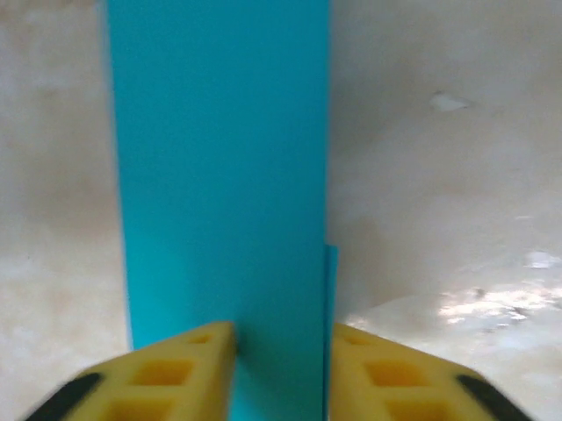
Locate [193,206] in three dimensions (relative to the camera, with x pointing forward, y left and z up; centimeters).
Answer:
(9.7, 2.3, 0.2)

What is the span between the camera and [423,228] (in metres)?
0.11

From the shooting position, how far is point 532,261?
0.10 m

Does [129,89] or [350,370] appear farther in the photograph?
[129,89]

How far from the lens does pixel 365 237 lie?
0.12 metres

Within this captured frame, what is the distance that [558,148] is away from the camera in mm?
98

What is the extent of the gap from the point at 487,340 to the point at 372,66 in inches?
3.76

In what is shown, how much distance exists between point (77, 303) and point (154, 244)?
76 mm

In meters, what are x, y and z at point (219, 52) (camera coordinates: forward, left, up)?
(0.090, 0.015, 0.042)

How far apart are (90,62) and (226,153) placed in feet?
0.27

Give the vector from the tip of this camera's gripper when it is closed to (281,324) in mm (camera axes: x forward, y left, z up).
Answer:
(-6, -1, 6)

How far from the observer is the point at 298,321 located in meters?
0.09

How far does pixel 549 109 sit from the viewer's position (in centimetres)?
9.7

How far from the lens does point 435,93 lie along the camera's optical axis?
10.3 cm

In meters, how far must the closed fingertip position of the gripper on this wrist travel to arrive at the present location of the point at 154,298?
0.04

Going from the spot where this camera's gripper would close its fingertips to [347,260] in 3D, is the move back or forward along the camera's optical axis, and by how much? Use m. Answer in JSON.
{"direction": "forward", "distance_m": 0.025}

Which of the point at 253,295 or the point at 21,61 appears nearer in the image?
the point at 253,295

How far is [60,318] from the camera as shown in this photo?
6.13 inches

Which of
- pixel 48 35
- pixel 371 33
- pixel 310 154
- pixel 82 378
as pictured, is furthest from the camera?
pixel 48 35

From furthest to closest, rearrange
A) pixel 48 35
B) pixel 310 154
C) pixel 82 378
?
pixel 48 35
pixel 310 154
pixel 82 378

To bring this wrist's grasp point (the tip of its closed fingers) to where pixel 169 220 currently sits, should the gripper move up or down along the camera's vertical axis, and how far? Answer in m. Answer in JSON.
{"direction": "up", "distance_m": 0.032}

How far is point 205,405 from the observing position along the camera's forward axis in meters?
0.06

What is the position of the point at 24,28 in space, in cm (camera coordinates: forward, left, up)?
(13.6, 10.0, 7.4)

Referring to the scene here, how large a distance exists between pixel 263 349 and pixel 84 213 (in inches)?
3.93

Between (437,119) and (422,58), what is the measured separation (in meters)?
0.02
